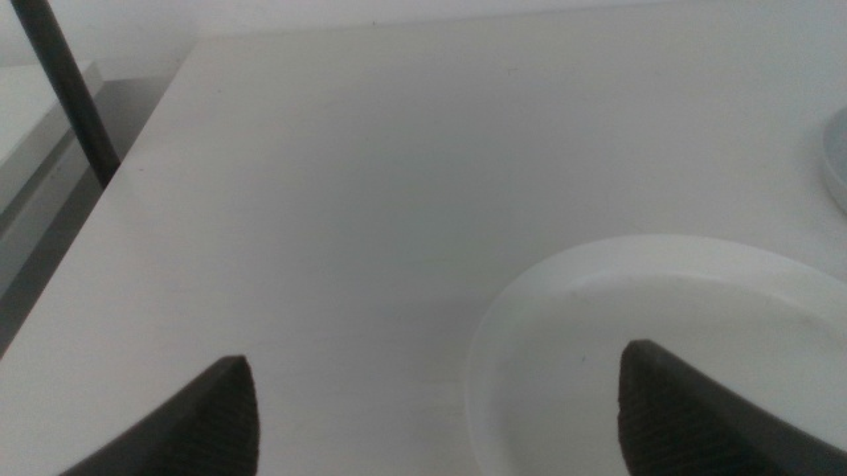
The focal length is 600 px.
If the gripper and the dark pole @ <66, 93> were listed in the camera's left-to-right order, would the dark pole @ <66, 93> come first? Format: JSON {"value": "yes"}
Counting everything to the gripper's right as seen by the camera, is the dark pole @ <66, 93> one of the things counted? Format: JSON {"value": "no"}
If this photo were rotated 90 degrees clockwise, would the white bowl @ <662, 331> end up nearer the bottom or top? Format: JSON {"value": "bottom"}
